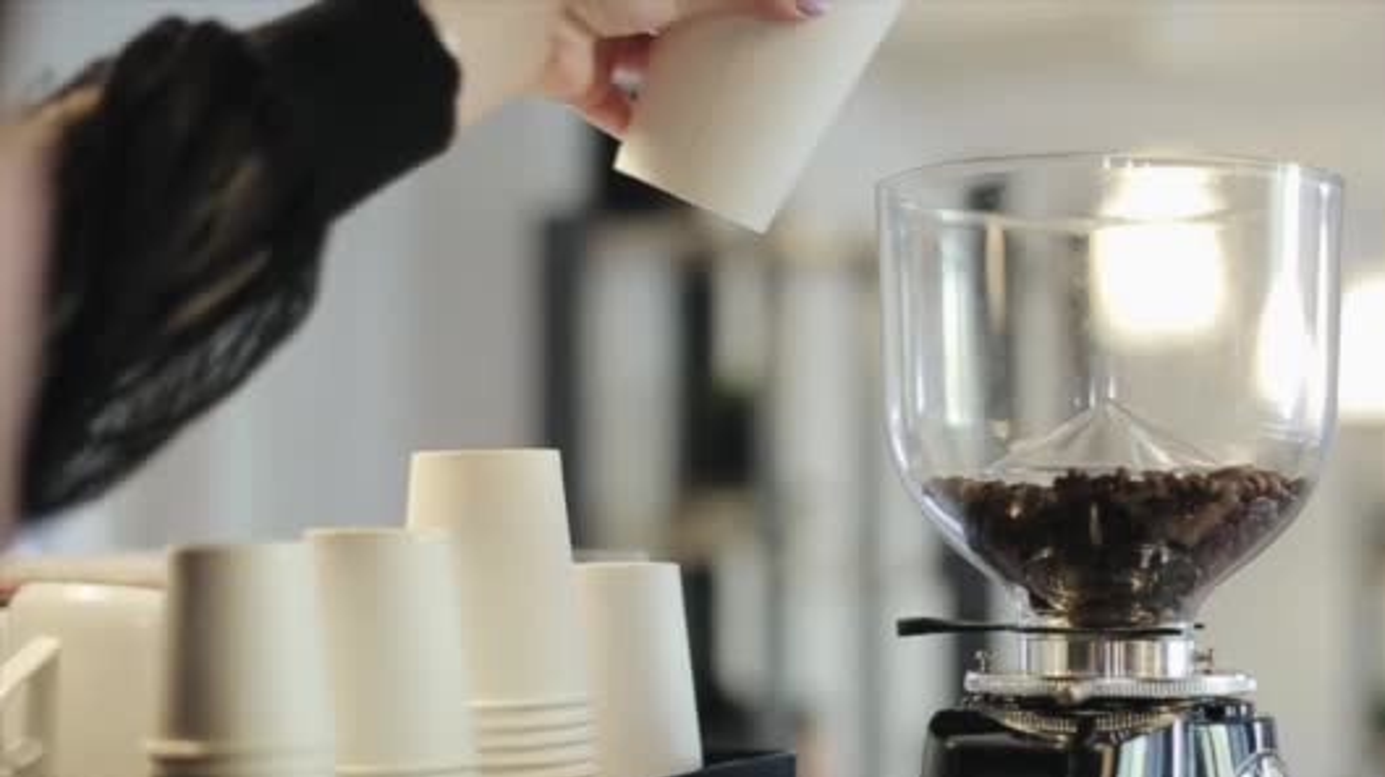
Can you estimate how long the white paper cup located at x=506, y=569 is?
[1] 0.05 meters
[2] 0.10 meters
2
